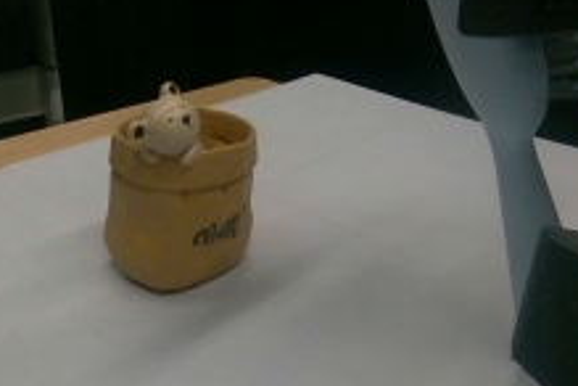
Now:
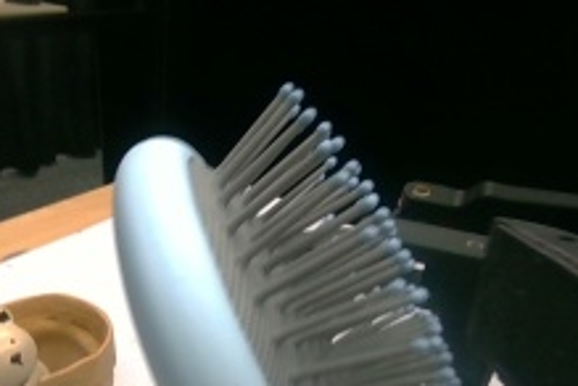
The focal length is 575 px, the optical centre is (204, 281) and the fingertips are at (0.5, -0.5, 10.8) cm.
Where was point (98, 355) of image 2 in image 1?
[245, 145]
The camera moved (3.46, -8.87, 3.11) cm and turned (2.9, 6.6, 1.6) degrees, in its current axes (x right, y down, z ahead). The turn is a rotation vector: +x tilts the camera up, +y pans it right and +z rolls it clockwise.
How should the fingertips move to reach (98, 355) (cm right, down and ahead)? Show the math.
Match in image 1: (245, 145)
Lens distortion: small
Without the rotation = (245, 145) rotated by (-2.9, -6.6, -1.6) degrees = (175, 175)
Shift in y = 175 - 355 = -180 px
Pixels from centre = 175 - 281 = -106 px
Depth = (focal length * move down - pixels from centre * move ahead) / shift = (575 * (-8.87) - (-106) * 3.11) / (-180) = (-5100.25 - (-329.66)) / (-180) = -4770.59 / (-180) = 26.5 cm
Right of the camera = (x - centre x) * depth / focal length = (98 - 204) * 26.5 / 575 = -4.9 cm
Down from the camera = (y - centre y) * depth / focal length = (355 - 281) * 26.5 / 575 = 3.4 cm
From the fingertips = (right, down, depth) - fingertips = (-4.9, 3.4, 26.5) - (0.5, -0.5, 10.8) = (-5.4, 3.9, 15.7) cm
Between the fingers? no
